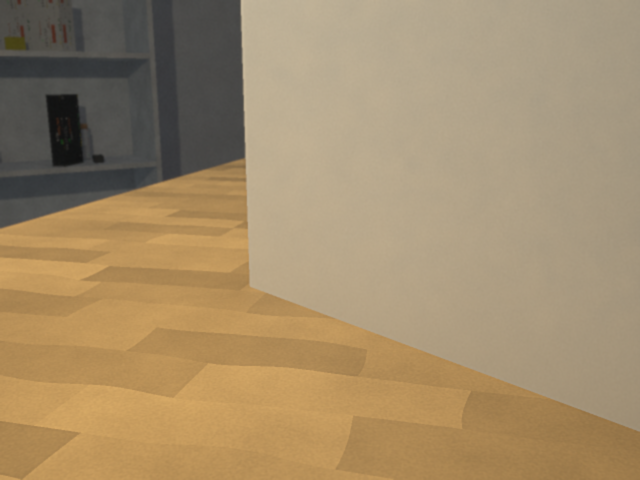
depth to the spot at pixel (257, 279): 248 mm
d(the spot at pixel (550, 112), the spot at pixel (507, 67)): 16 mm
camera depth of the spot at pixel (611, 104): 139 mm
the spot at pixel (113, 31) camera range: 2033 mm
